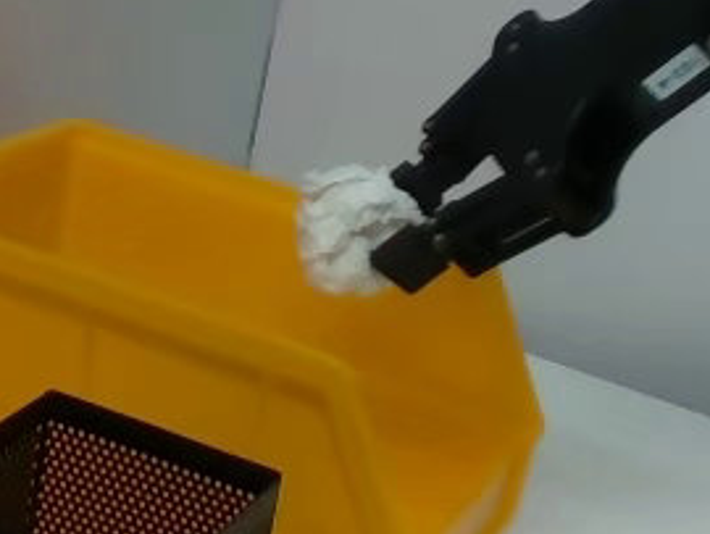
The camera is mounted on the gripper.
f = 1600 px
How much distance separates the camera from the point at x=272, y=82?
Answer: ~87.1 cm
From this vantage point, how far off is the point at x=506, y=1?
Answer: ~82.3 cm
Say the depth of the point at x=600, y=306.
Answer: ~85.6 cm
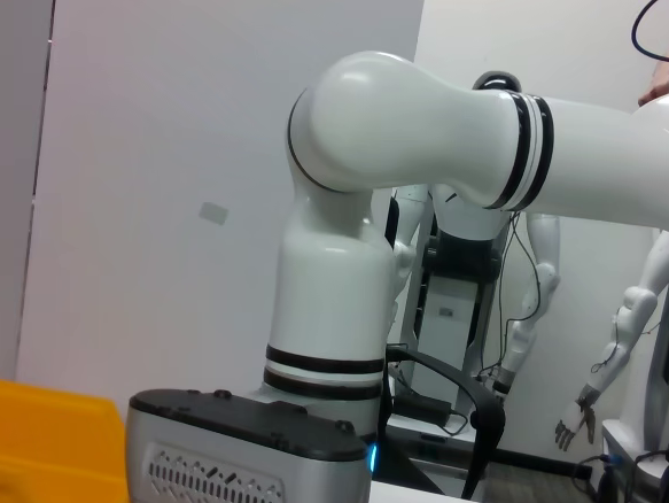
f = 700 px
How much distance separates the camera from the point at x=402, y=211?
Answer: ~238.6 cm
From this vantage point, how far off is the point at x=534, y=303?
Answer: ~231.1 cm
Say the depth of the point at x=458, y=201.
Answer: ~235.2 cm
